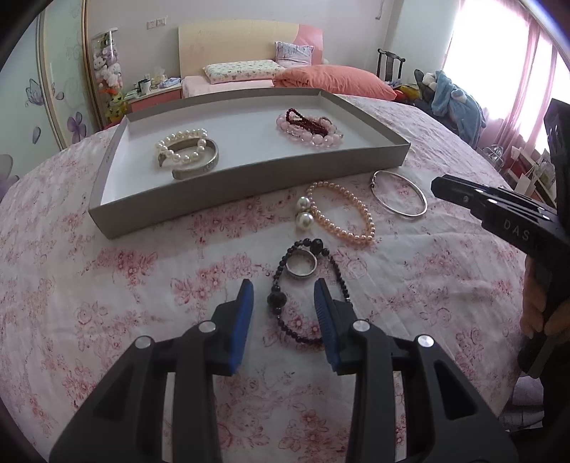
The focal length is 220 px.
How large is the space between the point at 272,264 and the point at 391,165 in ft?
0.620

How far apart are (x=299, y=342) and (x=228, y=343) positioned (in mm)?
54

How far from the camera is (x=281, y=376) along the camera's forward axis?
0.099 meters

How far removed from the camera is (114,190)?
6.38 inches

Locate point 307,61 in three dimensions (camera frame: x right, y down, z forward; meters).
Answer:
(0.243, -1.743, 1.728)

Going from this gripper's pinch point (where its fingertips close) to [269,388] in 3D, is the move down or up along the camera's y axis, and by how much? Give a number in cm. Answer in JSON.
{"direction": "down", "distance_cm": 4.7}

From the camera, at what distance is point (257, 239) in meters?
0.153

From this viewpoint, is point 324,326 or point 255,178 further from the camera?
point 255,178

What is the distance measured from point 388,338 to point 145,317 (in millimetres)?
130

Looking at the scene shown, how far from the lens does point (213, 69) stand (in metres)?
1.350

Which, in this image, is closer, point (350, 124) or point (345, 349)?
point (345, 349)

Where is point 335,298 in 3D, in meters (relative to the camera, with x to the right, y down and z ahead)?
(0.032, 0.041, 0.131)

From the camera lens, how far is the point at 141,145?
221mm

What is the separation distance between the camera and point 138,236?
0.466 feet

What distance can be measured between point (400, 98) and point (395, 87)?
233mm

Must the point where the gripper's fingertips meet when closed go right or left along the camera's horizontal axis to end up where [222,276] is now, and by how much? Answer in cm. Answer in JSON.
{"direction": "left", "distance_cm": 3.8}

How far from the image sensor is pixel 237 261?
0.141 m

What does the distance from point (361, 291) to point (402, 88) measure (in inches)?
98.88

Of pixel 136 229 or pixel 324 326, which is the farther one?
pixel 136 229

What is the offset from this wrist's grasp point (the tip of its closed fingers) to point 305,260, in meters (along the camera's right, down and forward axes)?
(0.015, -0.016, 0.016)

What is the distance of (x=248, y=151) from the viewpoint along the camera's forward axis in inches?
8.68

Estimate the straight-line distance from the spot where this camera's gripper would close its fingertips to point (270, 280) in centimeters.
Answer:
1.1

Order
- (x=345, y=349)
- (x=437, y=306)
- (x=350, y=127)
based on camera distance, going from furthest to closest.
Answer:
(x=350, y=127) > (x=437, y=306) > (x=345, y=349)

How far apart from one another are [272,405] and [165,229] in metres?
0.140

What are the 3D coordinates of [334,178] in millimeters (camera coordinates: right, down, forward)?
(49, -52, 206)

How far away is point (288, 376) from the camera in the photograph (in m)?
0.099

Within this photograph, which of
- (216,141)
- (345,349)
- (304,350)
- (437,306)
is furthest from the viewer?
(216,141)
